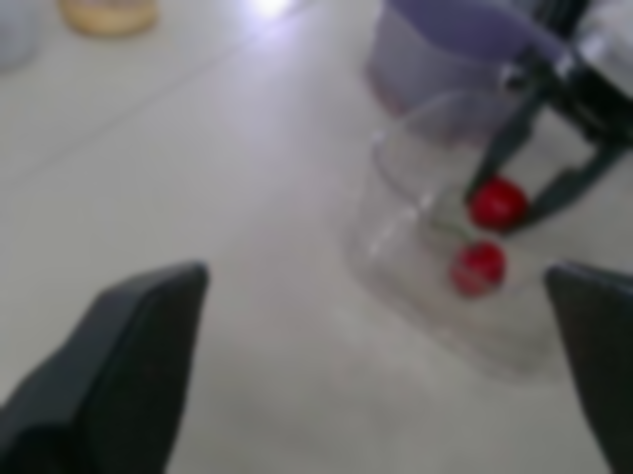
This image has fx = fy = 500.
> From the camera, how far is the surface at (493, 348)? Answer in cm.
26.0 centimeters
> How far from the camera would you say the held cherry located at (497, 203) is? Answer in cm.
26.8 centimeters
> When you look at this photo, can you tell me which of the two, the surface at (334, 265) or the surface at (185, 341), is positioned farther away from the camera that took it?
the surface at (334, 265)
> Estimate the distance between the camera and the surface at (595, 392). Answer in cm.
8.1 centimeters
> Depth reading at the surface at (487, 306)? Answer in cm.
28.1 centimeters
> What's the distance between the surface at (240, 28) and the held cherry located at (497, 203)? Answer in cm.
35.5 centimeters
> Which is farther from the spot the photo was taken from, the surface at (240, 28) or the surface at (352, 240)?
the surface at (240, 28)
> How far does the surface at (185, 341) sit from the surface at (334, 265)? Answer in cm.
20.0 centimeters
